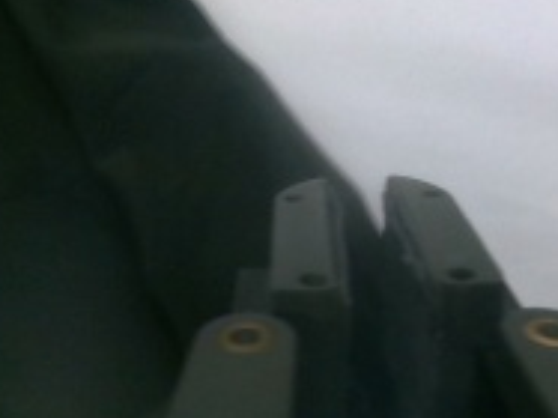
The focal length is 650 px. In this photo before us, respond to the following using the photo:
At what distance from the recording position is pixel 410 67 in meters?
0.17

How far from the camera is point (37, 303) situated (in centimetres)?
13.9

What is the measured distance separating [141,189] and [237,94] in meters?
0.03

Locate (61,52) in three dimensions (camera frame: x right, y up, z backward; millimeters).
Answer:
(-59, 43, -177)

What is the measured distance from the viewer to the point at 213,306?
0.13 m

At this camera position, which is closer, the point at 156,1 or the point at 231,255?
the point at 231,255

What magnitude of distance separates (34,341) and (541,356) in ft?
0.33

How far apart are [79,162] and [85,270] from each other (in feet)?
0.11

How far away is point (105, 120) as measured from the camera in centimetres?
16.7

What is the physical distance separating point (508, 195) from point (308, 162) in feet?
0.16

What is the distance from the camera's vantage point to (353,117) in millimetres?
168

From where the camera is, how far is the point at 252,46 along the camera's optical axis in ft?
0.60

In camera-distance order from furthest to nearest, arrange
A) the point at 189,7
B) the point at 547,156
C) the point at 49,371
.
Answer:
1. the point at 189,7
2. the point at 547,156
3. the point at 49,371

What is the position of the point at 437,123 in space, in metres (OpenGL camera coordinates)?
(0.040, 0.022, -0.164)

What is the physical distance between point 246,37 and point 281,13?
13 mm

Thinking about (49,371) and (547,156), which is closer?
(49,371)

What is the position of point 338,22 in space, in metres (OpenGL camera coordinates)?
(0.017, 0.054, -0.185)

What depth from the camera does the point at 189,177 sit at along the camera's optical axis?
156 mm

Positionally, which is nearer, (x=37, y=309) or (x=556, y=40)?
(x=37, y=309)

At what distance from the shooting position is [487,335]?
0.07 m

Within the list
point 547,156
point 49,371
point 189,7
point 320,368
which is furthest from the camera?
point 189,7

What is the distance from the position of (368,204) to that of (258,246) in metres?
0.03

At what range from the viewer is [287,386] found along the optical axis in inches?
2.50
